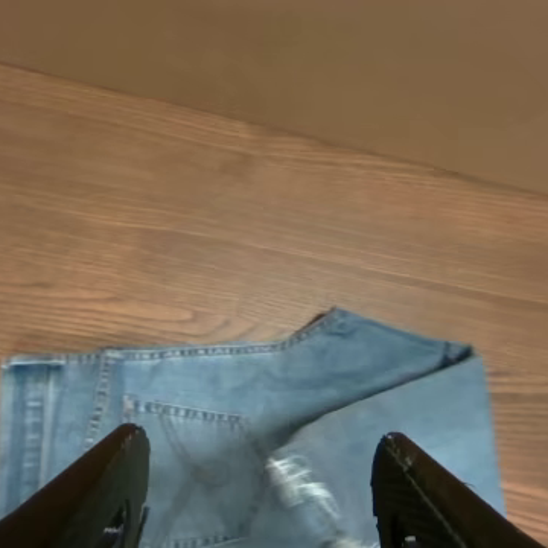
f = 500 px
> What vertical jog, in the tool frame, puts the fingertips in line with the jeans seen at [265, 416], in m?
down 0.281
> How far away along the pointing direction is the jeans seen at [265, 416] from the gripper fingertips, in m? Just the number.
0.321
